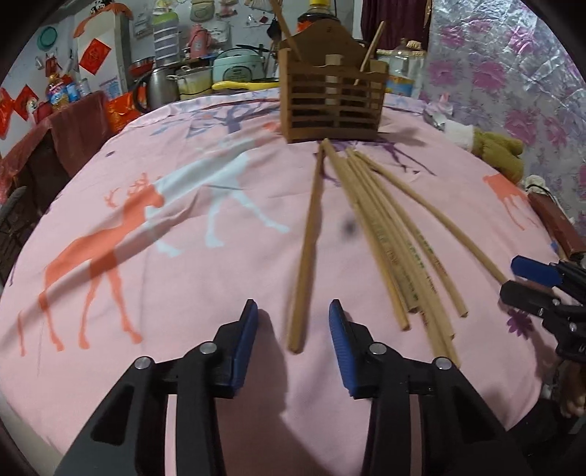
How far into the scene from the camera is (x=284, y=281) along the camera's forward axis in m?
0.140

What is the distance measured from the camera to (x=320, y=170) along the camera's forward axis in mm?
230

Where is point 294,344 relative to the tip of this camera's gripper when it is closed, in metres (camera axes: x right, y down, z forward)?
(0.000, 0.015, -0.018)

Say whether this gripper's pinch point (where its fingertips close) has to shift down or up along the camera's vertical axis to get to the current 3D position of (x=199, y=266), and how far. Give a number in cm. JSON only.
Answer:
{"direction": "up", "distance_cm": 2.3}

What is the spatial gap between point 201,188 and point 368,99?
9.95 inches

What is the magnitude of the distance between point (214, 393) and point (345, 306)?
0.090 m

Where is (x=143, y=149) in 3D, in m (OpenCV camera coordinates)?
(-0.260, -0.173, 0.298)

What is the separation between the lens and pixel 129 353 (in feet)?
0.322

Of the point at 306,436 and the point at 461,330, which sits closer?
the point at 306,436

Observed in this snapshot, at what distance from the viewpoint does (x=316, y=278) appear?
14.2 centimetres

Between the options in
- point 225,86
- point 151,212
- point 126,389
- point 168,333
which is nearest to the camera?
point 126,389

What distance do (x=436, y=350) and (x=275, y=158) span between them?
0.239m

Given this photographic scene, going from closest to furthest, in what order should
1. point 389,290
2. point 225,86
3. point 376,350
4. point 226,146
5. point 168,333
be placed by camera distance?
point 376,350 → point 168,333 → point 389,290 → point 226,146 → point 225,86

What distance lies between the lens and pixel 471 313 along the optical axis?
0.393 ft

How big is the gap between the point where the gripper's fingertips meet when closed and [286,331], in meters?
0.017

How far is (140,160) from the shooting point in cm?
26.6

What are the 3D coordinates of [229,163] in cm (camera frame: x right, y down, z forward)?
(-7.4, -9.8, 23.7)

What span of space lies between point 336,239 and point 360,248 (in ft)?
0.064

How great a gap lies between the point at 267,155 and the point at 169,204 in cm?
12.5

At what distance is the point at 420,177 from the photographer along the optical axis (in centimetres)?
23.1

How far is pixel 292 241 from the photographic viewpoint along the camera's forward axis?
0.533 ft

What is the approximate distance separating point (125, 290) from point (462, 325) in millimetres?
236

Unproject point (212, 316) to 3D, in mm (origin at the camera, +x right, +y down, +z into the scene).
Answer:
(-48, 39, 121)

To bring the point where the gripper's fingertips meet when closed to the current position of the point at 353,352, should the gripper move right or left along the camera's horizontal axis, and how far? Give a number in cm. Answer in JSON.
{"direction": "right", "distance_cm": 2.3}

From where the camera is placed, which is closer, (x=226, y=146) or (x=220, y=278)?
(x=220, y=278)

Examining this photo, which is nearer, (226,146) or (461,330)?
(461,330)

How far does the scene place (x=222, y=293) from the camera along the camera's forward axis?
0.132 m
